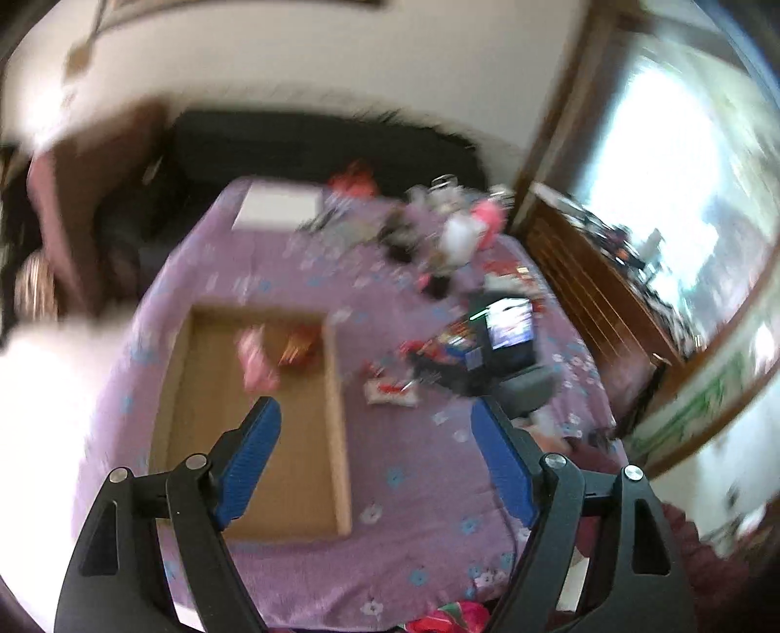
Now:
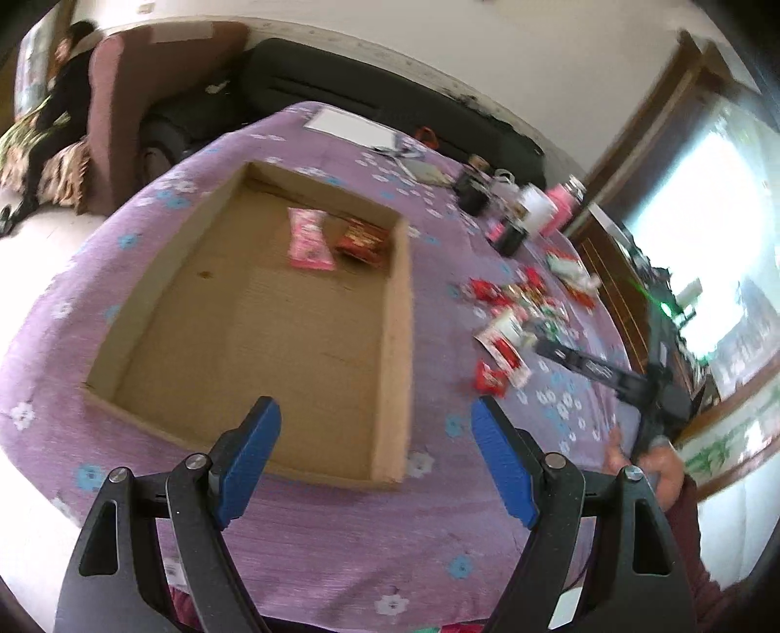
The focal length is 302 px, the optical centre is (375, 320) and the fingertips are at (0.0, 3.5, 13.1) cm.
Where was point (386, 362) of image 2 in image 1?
[331, 447]
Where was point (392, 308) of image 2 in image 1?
[329, 404]
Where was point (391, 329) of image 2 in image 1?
[331, 420]
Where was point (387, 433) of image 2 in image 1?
[339, 501]
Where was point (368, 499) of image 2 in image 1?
[339, 545]
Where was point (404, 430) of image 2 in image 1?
[348, 495]
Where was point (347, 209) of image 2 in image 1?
[281, 318]
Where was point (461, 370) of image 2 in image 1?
[396, 433]
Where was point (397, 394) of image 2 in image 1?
[341, 470]
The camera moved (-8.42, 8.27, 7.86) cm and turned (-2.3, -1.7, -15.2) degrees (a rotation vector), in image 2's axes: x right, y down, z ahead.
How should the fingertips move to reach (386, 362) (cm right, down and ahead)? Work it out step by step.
Match in image 1: (331, 447)
Lens distortion: too large to triangulate
Estimated depth ≈ 24.8 cm
Right of the camera = (x − centre x) × depth / focal length = (386 − 375) × 24.8 / 302 = 0.9 cm
Down from the camera = (y − centre y) × depth / focal length = (362 − 320) × 24.8 / 302 = 3.4 cm
Offset = (right, down, depth) − fingertips = (0.9, 3.4, 24.8) − (0.0, 3.5, 13.1) = (0.9, -0.1, 11.7) cm
Would the fingertips close on that exact spot? no
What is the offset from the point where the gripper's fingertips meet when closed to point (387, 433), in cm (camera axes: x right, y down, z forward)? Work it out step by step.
Match in image 1: (339, 501)
Lens distortion: too large to triangulate
Estimated depth ≈ 20.0 cm
Right of the camera ≈ 0.9 cm
Down from the camera ≈ 7.9 cm
Offset = (right, down, depth) − fingertips = (0.9, 7.9, 20.0) − (0.0, 3.5, 13.1) = (0.9, 4.4, 6.9) cm
Would the fingertips close on that exact spot? no
